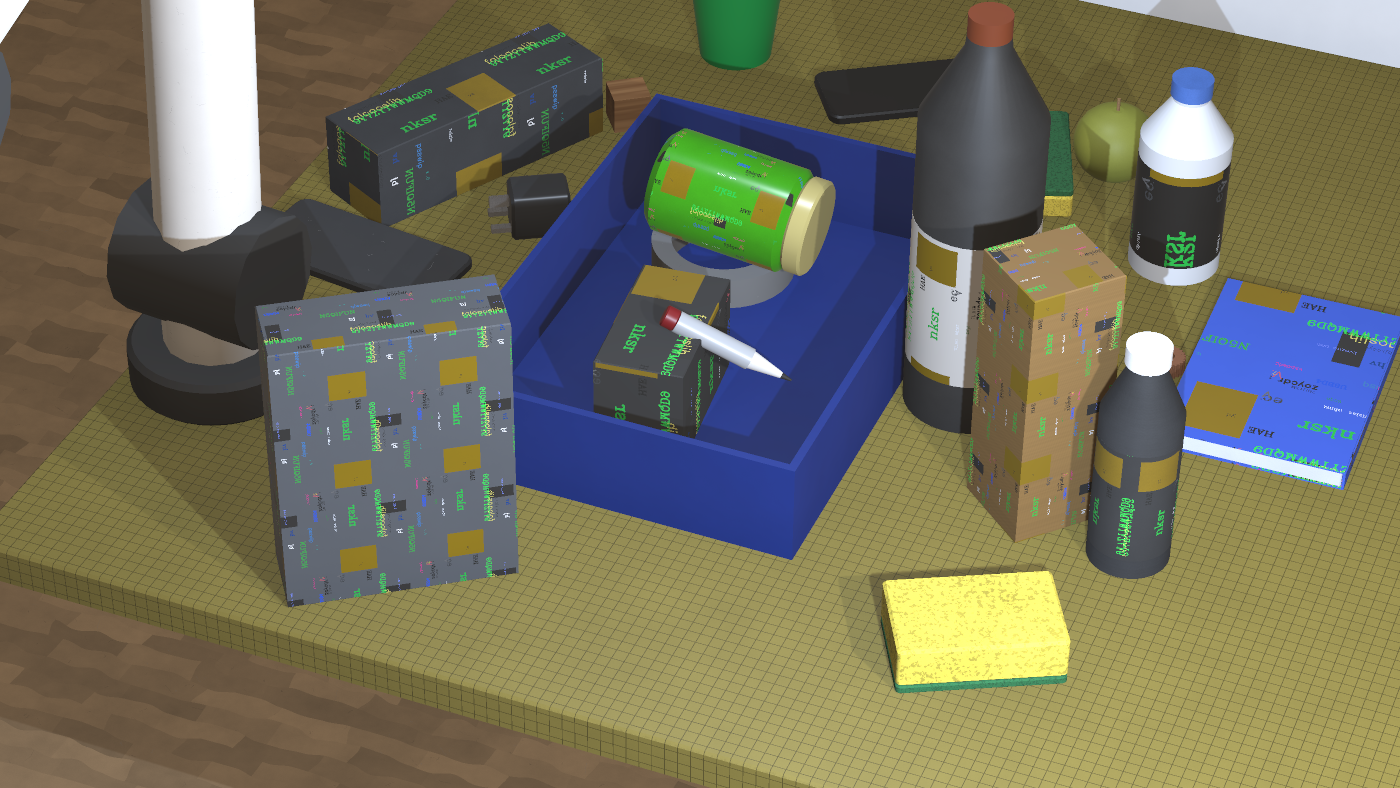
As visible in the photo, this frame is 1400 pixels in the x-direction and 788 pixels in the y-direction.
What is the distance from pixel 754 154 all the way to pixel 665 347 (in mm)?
205

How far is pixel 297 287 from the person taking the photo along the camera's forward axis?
2.416 metres

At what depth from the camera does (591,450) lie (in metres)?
2.320

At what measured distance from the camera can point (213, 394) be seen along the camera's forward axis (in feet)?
7.852

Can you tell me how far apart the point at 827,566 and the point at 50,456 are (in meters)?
0.539

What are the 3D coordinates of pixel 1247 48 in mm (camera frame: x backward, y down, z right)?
(-2816, -278, 441)

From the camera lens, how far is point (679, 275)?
7.961ft

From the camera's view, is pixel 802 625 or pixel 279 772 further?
pixel 279 772

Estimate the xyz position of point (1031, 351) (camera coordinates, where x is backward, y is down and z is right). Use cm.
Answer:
(-222.3, -2.7, 21.1)

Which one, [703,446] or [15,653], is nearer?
[703,446]

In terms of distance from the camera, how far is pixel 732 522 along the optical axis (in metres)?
2.307

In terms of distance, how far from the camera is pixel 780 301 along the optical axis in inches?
99.63

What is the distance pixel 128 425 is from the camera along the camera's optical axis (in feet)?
7.920

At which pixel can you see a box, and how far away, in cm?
(1042,378), 224.2 cm

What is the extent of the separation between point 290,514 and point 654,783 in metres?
1.289

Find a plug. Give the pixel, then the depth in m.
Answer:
(530, 205), 2.573 m

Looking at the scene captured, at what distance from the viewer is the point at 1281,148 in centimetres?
270.0

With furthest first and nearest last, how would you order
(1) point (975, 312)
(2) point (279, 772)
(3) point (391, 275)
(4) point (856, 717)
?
(2) point (279, 772) > (3) point (391, 275) > (1) point (975, 312) > (4) point (856, 717)

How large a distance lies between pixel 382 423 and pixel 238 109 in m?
0.259
